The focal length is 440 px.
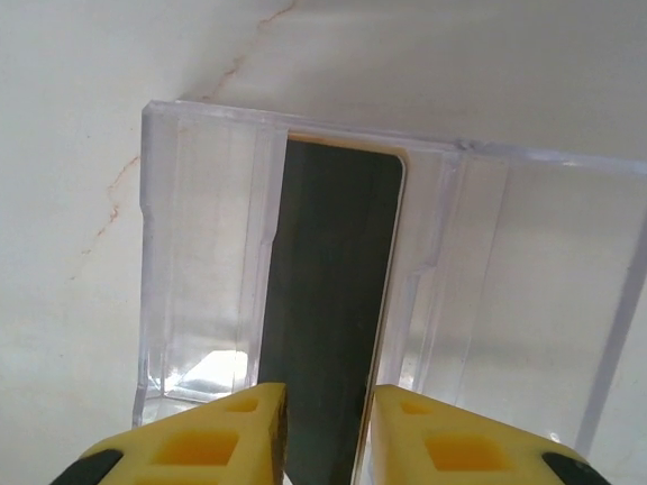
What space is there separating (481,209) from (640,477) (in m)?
0.11

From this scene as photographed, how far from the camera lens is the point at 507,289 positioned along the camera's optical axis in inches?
5.48

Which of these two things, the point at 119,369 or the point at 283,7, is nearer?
the point at 283,7

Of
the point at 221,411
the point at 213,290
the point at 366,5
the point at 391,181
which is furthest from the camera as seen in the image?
the point at 213,290

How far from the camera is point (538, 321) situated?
0.14 metres

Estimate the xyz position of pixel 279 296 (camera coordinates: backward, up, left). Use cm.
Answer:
(-12.5, -1.5, 1.3)

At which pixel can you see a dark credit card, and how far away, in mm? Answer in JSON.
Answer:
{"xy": [331, 268], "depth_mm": 110}

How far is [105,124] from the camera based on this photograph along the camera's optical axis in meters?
0.15

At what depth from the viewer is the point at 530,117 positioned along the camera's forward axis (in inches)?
5.04

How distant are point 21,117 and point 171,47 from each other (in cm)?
6.0

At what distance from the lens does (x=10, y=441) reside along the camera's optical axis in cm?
18.3

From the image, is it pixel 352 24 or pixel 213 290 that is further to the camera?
pixel 213 290

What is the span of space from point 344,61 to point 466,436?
0.11 meters

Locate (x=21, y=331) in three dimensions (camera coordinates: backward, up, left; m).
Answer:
(-0.171, -0.035, 0.118)

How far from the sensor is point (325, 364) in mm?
112

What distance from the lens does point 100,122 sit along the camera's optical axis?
148 mm

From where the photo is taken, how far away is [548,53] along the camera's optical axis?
0.407 feet

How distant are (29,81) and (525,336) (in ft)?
0.61

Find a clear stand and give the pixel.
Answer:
[528,268]
